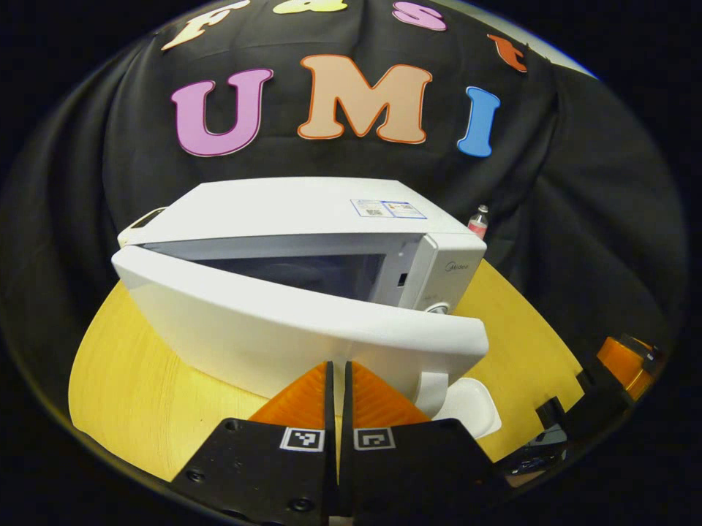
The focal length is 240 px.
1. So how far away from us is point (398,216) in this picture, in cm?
25.4 centimetres.
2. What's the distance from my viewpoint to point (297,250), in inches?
Point (297,250) sits about 8.5 inches away.
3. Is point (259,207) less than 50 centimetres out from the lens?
Yes.
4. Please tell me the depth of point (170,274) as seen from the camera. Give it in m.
It's 0.132 metres away.
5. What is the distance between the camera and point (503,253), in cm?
Its depth is about 79.3 centimetres.
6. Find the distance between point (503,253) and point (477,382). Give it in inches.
I'd say 27.1 inches.
